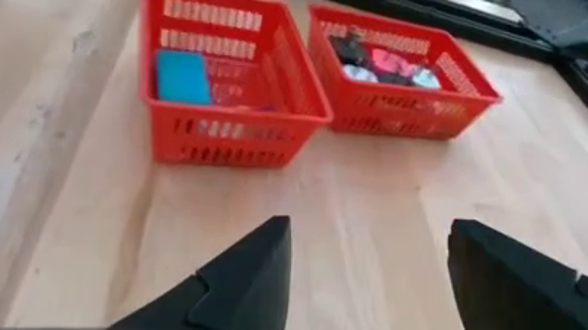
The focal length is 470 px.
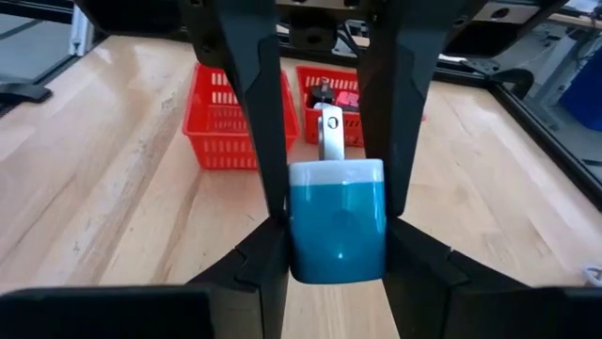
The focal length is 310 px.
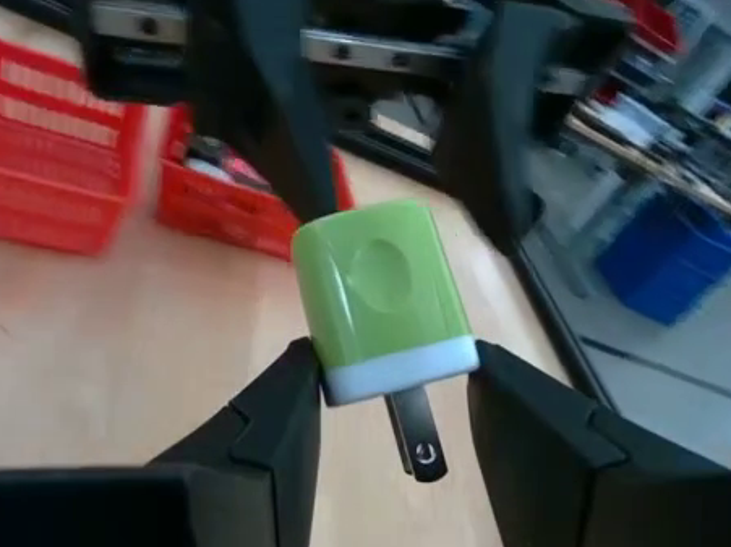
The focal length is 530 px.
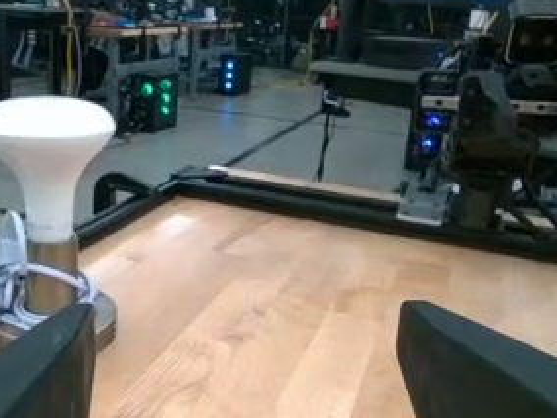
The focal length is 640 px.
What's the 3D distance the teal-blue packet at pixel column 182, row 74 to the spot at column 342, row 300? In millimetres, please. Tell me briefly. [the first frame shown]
Around 195 mm.

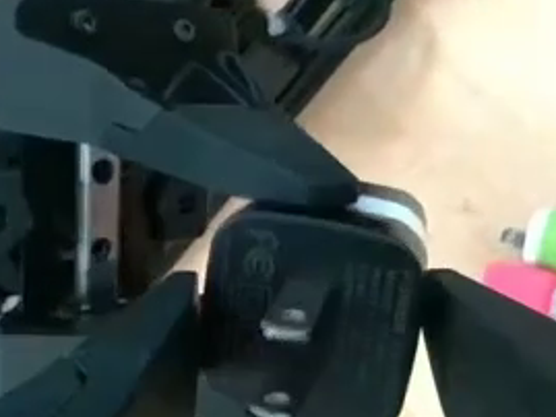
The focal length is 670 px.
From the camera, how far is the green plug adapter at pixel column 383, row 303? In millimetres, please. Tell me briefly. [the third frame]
94 mm or so.

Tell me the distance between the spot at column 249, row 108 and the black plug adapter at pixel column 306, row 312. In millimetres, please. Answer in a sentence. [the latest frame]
The distance is about 52 mm.

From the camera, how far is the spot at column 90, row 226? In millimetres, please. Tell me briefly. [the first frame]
Somewhere near 256 mm.

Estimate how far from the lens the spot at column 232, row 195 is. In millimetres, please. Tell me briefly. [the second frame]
Somewhere near 307 mm.

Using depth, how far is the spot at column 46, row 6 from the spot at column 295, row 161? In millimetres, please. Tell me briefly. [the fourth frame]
Roughly 2034 mm.

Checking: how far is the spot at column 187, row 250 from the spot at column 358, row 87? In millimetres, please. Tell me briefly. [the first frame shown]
approx 167 mm

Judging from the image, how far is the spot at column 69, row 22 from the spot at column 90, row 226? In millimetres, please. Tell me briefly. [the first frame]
approx 204 mm

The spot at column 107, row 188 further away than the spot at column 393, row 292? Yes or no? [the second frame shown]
Yes

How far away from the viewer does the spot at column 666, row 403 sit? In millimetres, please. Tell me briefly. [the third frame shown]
Somewhere near 2397 mm.

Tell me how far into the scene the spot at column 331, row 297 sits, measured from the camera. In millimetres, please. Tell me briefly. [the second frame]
Close to 245 mm.

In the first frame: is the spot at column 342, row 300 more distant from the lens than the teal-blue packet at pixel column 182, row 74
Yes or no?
No

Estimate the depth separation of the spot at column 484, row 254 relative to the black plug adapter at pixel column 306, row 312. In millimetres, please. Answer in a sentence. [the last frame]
It's 249 mm deeper.

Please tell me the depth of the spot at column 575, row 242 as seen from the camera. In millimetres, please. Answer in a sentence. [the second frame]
It's 333 mm away.

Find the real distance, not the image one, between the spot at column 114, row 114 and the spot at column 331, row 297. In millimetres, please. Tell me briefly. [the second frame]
Approximately 335 mm.

